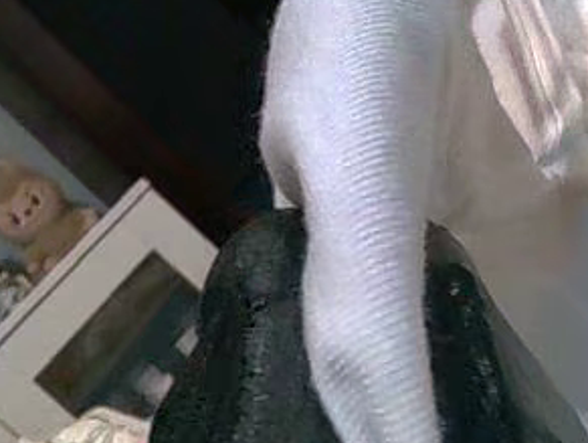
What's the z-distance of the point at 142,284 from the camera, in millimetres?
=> 1200 millimetres
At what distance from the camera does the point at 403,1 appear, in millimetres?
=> 69 millimetres
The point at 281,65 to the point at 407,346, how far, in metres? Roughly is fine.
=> 0.03 metres
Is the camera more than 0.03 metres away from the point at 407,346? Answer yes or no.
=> yes
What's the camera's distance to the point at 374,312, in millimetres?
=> 61 millimetres
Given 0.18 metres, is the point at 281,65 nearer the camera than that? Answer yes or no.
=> yes
